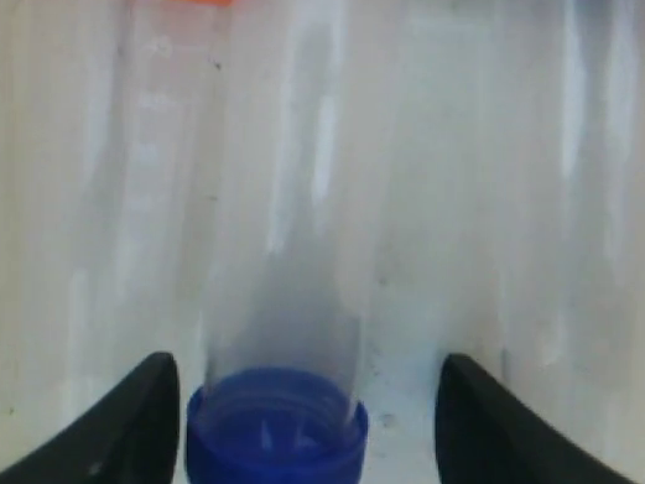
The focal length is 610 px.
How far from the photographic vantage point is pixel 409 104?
11.7cm

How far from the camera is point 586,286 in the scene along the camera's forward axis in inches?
4.89

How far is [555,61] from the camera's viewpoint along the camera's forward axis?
0.112m

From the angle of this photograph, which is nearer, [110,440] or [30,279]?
[110,440]

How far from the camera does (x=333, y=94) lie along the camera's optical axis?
0.118 m

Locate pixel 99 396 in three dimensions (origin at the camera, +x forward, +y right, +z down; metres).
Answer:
(0.134, -0.049, 0.034)

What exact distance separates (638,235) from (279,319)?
0.074 metres

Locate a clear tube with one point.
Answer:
(292, 212)

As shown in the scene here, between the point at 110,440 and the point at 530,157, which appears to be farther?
the point at 530,157

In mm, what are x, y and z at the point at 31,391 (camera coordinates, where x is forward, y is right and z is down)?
(135, -64, 33)

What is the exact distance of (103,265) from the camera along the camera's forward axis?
126 mm

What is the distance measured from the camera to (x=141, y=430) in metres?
0.094

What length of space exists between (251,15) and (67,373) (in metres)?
0.085

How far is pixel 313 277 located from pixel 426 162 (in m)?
0.033

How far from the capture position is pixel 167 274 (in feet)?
0.420

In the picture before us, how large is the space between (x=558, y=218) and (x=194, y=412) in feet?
0.261

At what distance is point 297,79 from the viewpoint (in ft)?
0.386
